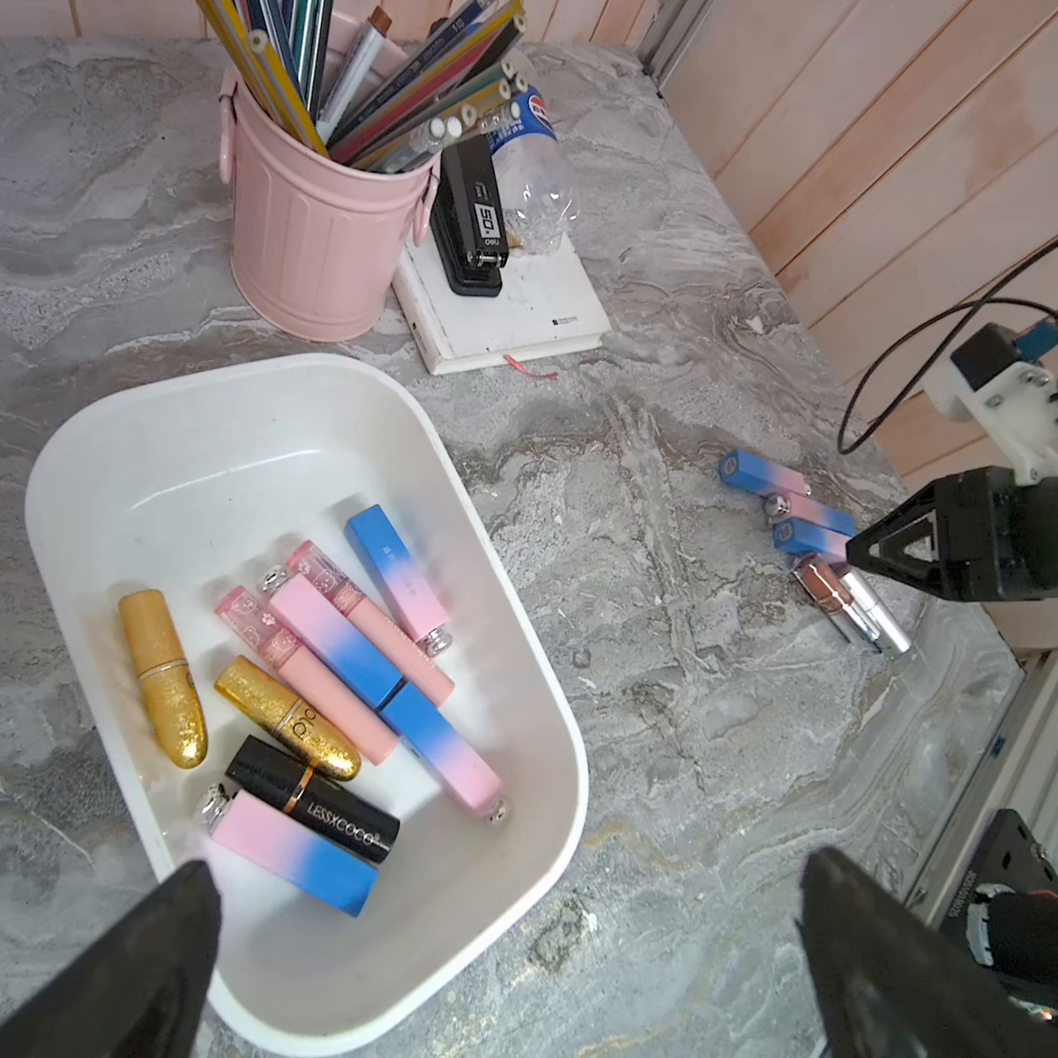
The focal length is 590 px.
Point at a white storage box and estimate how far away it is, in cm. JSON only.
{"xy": [182, 482], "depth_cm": 29.1}
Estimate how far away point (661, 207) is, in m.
0.55
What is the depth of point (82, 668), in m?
0.20
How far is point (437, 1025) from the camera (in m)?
0.27
